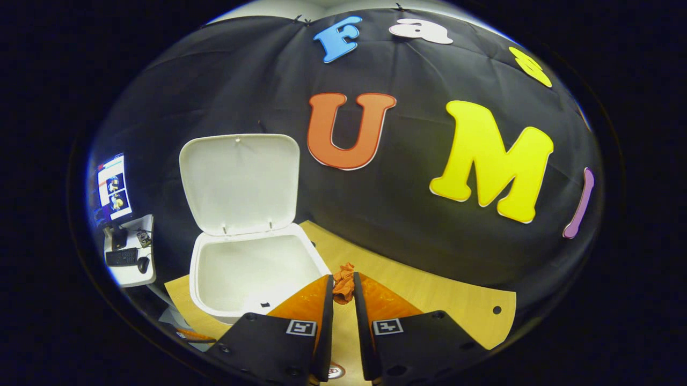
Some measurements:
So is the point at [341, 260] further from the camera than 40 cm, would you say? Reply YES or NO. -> YES
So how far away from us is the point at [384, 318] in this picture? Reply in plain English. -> In camera coordinates, the point at [384, 318] has a depth of 7 cm.
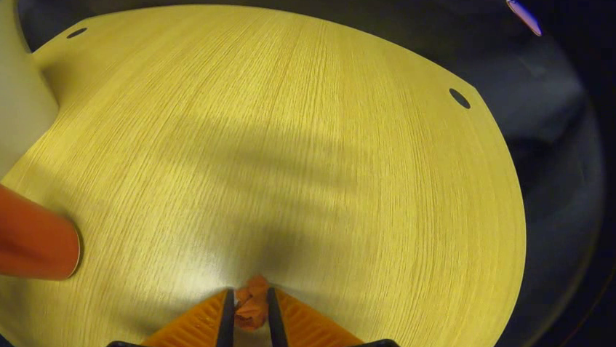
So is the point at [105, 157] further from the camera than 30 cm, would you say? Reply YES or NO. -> NO
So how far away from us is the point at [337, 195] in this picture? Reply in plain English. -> In camera coordinates, the point at [337, 195] has a depth of 18 cm.
